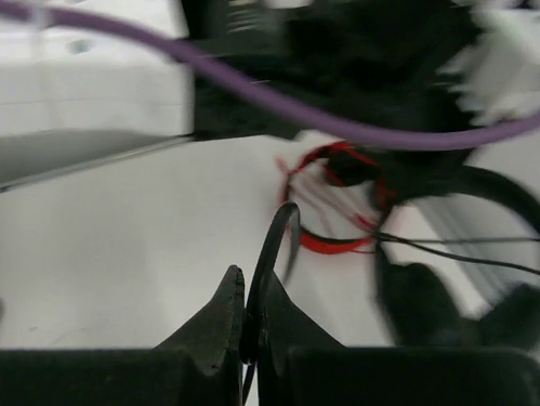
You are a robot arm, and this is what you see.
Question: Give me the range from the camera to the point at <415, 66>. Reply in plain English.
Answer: Measured from the camera, the point at <415, 66> is 23.8 cm away.

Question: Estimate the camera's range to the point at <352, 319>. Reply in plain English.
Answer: The point at <352, 319> has a depth from the camera of 59.9 cm.

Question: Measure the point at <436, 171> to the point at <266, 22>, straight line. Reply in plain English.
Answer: Measured point to point, the point at <436, 171> and the point at <266, 22> are 16.5 cm apart.

